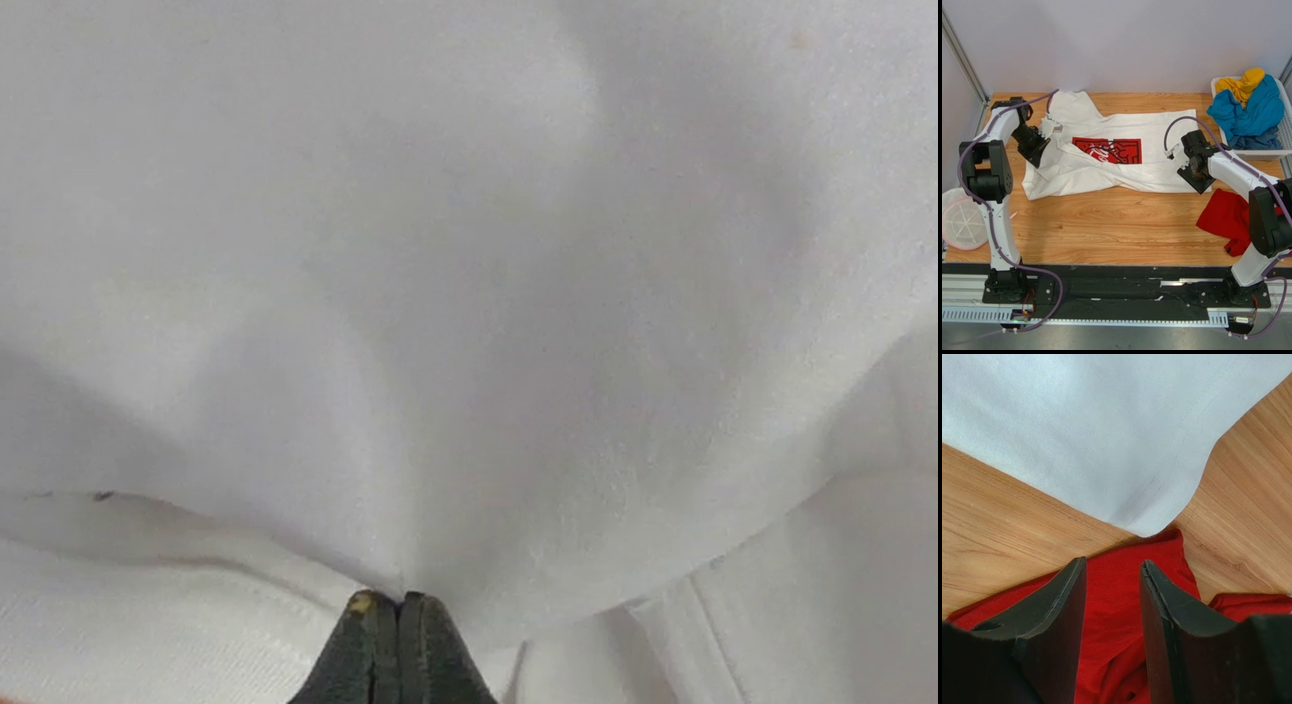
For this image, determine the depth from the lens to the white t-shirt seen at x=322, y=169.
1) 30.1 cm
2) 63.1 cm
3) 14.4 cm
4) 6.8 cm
3) 14.4 cm
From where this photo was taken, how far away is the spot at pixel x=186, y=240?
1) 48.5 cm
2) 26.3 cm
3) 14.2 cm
3) 14.2 cm
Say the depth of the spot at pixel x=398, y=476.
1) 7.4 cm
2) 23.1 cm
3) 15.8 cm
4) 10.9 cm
3) 15.8 cm
